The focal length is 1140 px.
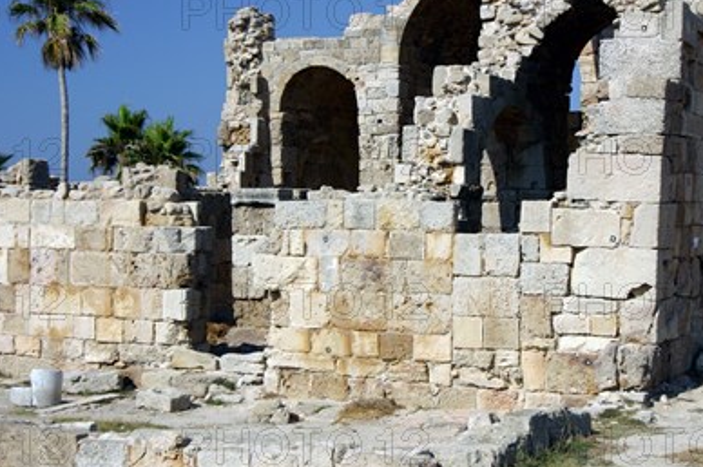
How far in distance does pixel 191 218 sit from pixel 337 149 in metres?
12.4

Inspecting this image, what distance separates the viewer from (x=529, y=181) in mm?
16876

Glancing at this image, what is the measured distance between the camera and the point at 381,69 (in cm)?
2242

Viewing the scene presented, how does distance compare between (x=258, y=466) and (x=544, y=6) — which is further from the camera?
(x=544, y=6)

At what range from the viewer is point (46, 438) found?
841cm

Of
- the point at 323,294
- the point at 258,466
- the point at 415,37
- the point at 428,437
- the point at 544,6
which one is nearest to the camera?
the point at 258,466

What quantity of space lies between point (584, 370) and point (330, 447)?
4331mm

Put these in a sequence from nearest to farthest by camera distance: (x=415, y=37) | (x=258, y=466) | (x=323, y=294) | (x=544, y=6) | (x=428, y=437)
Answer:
(x=258, y=466)
(x=428, y=437)
(x=323, y=294)
(x=544, y=6)
(x=415, y=37)

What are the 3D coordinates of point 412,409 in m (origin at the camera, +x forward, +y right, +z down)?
(11.90, 0.63, 1.84)

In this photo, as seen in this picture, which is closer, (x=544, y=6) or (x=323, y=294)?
(x=323, y=294)

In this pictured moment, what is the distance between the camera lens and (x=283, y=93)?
2377cm

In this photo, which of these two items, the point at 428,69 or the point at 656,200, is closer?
the point at 656,200

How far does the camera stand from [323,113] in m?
25.1

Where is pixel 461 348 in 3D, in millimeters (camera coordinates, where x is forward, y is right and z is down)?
(11768, 1132, 1187)

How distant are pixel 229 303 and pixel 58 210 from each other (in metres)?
4.12

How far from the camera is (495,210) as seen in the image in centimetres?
1662

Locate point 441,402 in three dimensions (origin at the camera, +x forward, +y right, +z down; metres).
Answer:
(11.87, 0.93, 1.76)

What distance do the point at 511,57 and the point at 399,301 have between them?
4.77 meters

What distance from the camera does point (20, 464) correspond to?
8483 mm

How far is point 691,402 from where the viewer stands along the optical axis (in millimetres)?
11141

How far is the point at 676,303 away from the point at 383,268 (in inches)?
121

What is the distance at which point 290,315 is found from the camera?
1260 cm

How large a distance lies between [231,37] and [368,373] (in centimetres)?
1359
